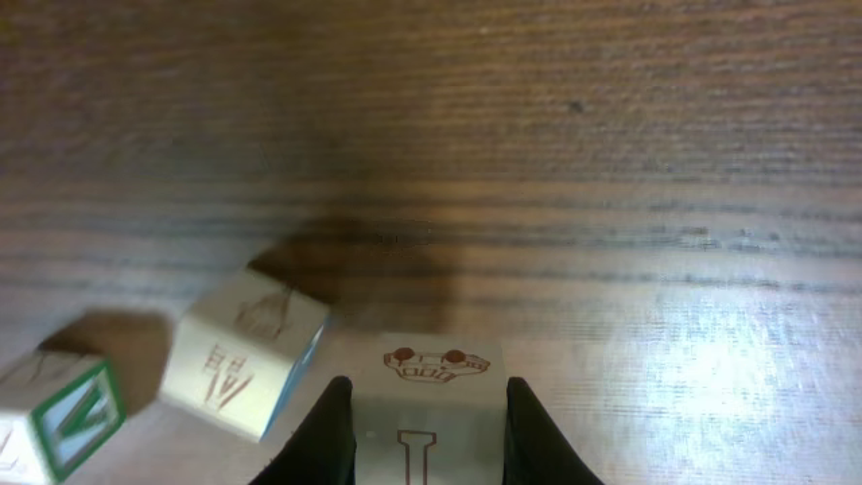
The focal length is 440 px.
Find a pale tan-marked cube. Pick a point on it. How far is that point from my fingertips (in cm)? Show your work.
Where the fingertips would meet: pixel (426, 401), depth ~ 9.5 cm
Pale tan-marked cube: pixel (428, 379), depth ~ 9.1 cm
Ahead = object depth - fingertip depth = 9.1 - 9.5 = -0.4 cm
Right of the fingertips ~ 0.1 cm
Down from the fingertips ~ -0.6 cm
Straight-line distance = sqrt(ahead**2 + right**2 + down**2) = sqrt((-0.4)**2 + 0.1**2 + (-0.6)**2) = 0.7 cm
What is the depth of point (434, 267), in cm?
12.7
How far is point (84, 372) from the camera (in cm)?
14.4
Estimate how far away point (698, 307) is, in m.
0.121
